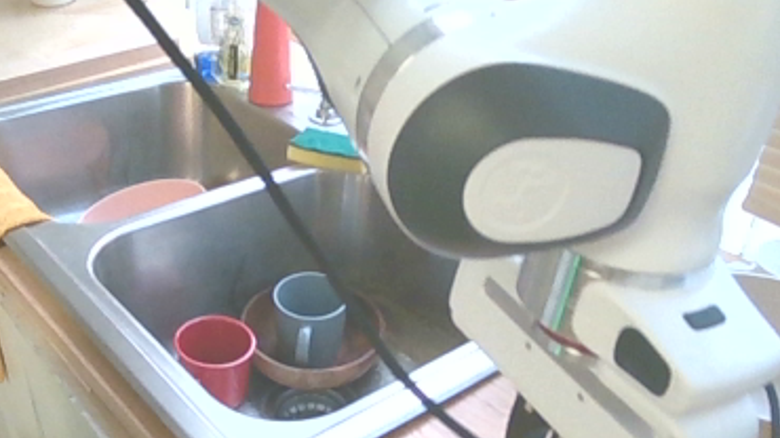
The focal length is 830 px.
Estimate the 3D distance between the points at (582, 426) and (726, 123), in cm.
17.4
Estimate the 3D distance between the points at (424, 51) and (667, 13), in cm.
8.8
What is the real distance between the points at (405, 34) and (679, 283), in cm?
16.5
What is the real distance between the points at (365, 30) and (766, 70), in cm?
15.9
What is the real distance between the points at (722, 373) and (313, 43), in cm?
23.7
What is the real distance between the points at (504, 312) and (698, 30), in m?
0.203
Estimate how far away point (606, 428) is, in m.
0.418
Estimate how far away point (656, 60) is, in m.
0.310
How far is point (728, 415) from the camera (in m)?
0.372
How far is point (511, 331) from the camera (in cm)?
47.6
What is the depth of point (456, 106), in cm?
30.1
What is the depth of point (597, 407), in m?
0.421
